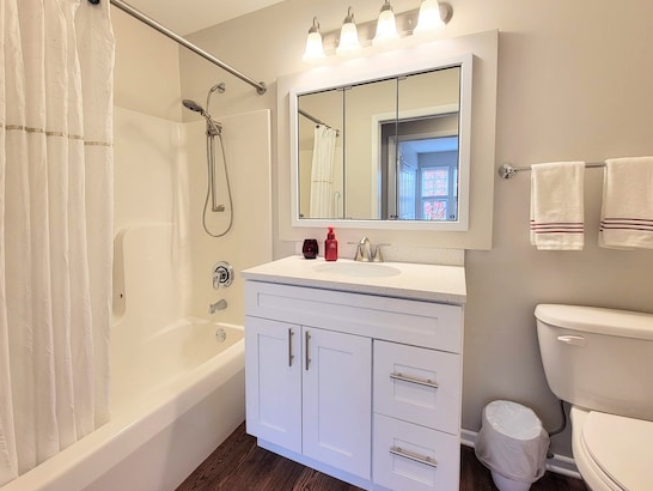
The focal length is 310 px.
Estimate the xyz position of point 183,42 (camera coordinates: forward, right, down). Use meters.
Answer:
(1.39, -0.67, -0.96)

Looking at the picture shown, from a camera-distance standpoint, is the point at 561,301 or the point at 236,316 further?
the point at 236,316

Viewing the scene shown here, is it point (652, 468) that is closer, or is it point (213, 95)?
point (652, 468)

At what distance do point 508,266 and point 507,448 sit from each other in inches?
28.3

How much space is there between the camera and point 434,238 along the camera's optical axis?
5.06ft

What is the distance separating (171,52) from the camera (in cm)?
201

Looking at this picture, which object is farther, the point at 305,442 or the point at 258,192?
the point at 258,192

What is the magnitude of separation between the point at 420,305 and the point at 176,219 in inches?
67.5

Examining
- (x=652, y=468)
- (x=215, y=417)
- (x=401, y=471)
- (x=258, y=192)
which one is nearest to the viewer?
(x=652, y=468)

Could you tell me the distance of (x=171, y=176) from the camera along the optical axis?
2039mm

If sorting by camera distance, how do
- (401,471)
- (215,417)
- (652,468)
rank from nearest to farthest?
(652,468) < (401,471) < (215,417)

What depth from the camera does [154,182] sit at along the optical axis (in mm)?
1924

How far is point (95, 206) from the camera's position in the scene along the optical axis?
1.10m

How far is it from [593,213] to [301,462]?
1.62m

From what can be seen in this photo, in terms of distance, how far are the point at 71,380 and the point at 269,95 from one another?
1.66 metres

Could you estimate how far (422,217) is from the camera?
1.56 m

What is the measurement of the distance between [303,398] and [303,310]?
362mm

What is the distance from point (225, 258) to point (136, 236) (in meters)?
0.54

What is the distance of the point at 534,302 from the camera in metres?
1.42

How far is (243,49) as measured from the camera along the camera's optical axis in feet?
6.08

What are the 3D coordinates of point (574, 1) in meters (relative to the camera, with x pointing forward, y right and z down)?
(1.24, 0.98, -0.97)

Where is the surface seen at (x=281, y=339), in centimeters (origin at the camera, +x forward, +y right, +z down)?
(131, -19, 39)

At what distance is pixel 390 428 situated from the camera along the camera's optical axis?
1.18 metres
